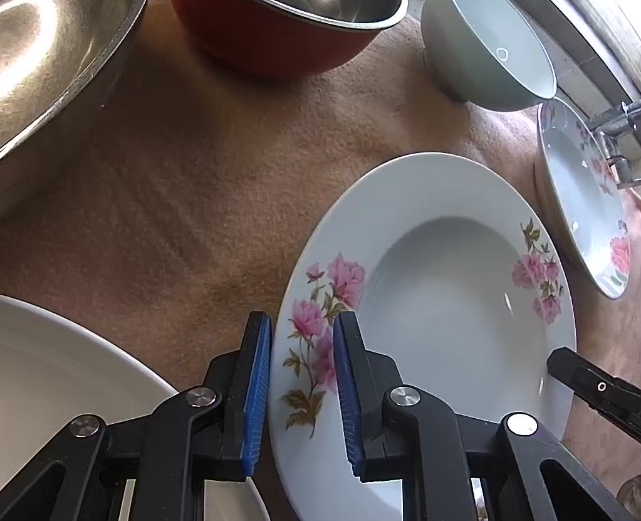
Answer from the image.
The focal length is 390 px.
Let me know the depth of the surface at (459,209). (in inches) about 6.9 in
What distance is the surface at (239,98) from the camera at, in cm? about 15.6 cm
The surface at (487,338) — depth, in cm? about 19.5 cm
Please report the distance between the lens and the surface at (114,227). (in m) about 0.124 m
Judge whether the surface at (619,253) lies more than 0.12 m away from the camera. yes
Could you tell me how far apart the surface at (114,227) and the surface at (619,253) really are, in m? about 0.391 m
